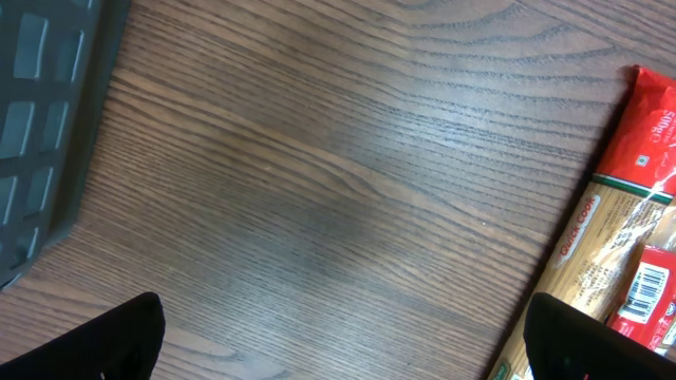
From the camera's view, which way would the package located at x=630, y=191 have to be slid to move it away from the gripper, right or left?
Answer:
right
From the middle of the image, which direction, right or left, should a sideways sweep go so that it reaches the border having never met the red packet located at x=641, y=320?
Answer:
left
